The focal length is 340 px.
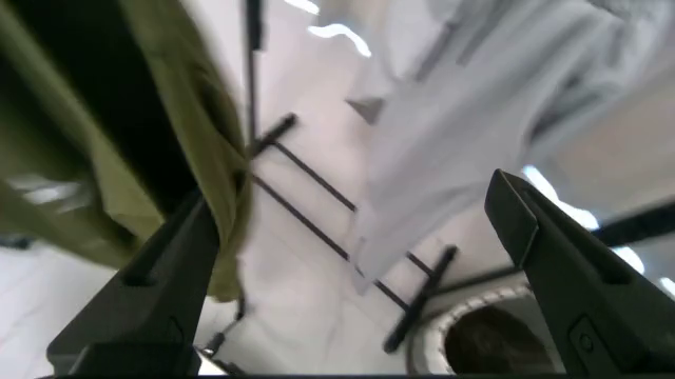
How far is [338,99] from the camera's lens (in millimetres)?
1352

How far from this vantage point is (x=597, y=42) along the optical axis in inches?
9.28

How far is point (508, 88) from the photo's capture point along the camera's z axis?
1.012 ft

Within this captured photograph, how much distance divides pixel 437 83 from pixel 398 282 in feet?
2.598

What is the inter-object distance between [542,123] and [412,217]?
0.224 metres

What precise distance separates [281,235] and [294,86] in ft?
1.981

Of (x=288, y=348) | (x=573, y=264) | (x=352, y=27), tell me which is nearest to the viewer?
(x=573, y=264)

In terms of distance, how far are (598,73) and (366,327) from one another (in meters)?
0.926

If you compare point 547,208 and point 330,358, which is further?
point 330,358

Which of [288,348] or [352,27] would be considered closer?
[288,348]

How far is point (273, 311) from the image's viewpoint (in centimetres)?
97.5

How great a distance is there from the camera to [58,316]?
2.811 ft

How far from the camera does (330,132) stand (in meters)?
1.282

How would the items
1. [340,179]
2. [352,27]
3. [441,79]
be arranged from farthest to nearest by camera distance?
[352,27]
[340,179]
[441,79]

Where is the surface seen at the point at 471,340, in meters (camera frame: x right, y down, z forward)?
(0.417, 0.466, 1.031)

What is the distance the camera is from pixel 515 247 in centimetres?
11.2

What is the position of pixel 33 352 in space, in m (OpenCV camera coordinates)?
(-0.735, 0.399, 0.814)

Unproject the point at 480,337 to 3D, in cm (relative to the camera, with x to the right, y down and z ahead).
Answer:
(44.2, 45.6, 103.0)

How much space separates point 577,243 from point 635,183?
1.427m

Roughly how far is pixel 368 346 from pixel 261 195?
568mm

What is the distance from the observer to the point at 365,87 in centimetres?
67.4

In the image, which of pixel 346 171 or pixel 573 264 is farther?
pixel 346 171

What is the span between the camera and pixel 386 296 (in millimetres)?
1063
